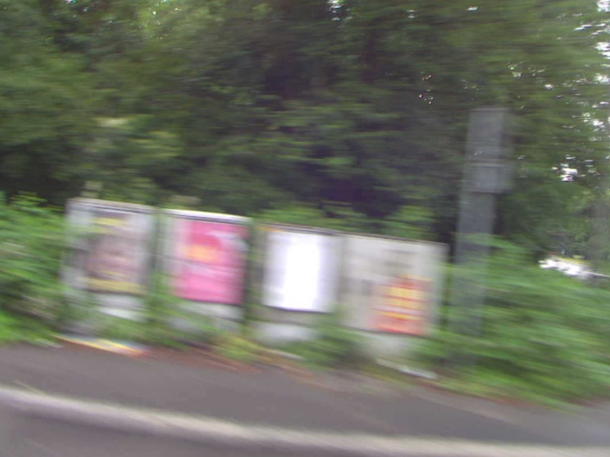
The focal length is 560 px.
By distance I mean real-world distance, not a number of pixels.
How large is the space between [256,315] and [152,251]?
1385mm

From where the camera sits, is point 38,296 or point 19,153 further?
point 19,153

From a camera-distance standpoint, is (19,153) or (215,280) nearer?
(215,280)

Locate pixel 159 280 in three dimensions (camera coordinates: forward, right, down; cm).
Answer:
(619, -159, 55)

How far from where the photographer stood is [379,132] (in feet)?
36.7

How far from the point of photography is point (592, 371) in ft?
19.8

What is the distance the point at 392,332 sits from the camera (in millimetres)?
6578

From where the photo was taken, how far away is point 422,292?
6.65 meters

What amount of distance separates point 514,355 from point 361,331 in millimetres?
1784

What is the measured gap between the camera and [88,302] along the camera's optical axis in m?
6.02

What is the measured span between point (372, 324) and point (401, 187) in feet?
10.8

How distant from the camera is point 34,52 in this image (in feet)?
42.8

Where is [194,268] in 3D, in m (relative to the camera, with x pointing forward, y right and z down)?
(6.26, -1.22, 0.43)

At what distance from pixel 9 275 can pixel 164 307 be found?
1.60 metres

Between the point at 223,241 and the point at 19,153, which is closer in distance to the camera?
the point at 223,241

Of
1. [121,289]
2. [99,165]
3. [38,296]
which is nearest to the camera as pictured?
[38,296]

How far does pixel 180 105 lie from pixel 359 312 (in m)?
8.16

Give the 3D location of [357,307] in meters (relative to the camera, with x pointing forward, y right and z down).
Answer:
(6.57, 0.60, 0.88)

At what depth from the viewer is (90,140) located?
10.0 metres

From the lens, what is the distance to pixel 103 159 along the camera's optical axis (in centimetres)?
926

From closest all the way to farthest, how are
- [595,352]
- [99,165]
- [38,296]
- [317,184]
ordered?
[38,296]
[595,352]
[99,165]
[317,184]

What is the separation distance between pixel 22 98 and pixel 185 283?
4842 mm

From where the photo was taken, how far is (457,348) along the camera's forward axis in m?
6.47
